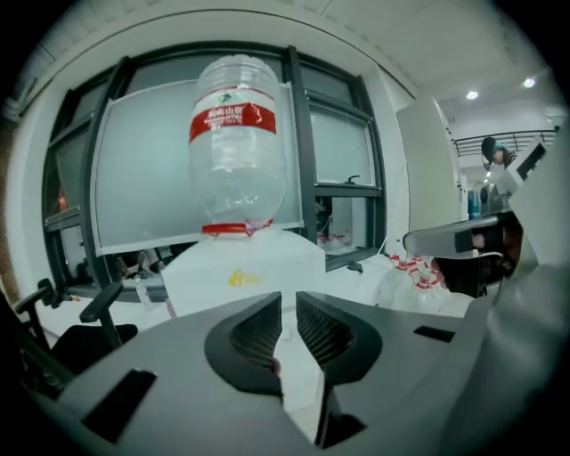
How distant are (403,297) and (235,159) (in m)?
1.020

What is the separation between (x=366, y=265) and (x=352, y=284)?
0.338 meters

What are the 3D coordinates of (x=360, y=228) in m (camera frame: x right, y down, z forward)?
(0.896, 0.007, 1.508)

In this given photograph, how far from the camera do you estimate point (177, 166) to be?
664 mm

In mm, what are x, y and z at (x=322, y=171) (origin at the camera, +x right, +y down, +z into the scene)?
(288, -445, 993)

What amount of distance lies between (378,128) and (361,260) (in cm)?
140.3

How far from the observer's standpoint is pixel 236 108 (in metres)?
0.193

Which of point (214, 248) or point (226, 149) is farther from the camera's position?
point (214, 248)

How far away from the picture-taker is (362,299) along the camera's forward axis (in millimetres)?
823

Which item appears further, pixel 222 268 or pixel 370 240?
pixel 370 240

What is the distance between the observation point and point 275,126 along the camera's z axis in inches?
9.77

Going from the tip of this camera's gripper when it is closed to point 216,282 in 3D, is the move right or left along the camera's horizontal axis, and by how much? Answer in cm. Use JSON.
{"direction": "left", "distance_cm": 11.8}

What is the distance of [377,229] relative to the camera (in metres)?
1.318

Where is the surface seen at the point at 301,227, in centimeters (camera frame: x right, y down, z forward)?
(11.2, -0.2, 98.1)

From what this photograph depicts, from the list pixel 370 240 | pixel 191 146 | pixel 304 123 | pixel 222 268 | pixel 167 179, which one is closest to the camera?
pixel 222 268

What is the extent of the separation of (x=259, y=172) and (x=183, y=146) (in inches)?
32.99

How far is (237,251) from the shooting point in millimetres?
224

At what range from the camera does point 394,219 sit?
3.640ft

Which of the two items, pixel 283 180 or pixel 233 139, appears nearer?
pixel 233 139

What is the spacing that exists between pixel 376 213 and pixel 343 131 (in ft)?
2.975

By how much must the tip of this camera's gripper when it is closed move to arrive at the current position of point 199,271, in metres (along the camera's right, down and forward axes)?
(-0.144, 0.014, 0.073)

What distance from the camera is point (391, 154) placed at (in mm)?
1029

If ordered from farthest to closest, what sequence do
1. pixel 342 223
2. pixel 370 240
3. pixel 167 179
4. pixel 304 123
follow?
pixel 342 223 > pixel 370 240 > pixel 304 123 > pixel 167 179

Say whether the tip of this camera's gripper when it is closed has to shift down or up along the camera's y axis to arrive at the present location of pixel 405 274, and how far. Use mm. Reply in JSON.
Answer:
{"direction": "down", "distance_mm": 255}

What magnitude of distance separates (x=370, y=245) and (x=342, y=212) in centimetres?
51.5

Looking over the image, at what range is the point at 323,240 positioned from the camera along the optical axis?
1.542 metres

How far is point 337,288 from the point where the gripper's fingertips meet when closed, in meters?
0.884
